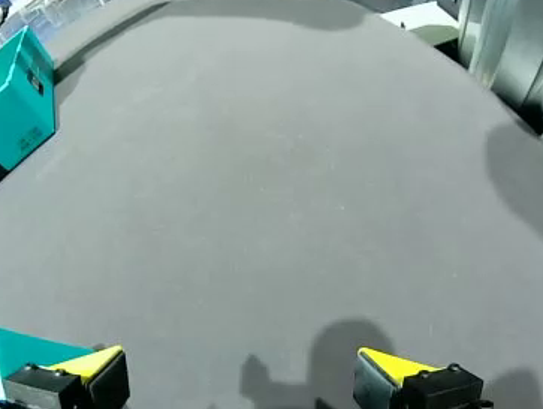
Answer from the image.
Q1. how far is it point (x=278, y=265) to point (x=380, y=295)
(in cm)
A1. Around 9.9 cm, point to point.

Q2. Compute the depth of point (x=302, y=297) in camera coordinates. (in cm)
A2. Estimated at 27.5 cm.

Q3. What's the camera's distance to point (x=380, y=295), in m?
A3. Roughly 0.264 m from the viewpoint.

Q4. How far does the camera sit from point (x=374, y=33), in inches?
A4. Roughly 18.0 in from the viewpoint.

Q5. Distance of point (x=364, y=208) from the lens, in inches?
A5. Maybe 12.1 in.

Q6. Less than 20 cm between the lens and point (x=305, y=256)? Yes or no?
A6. No.

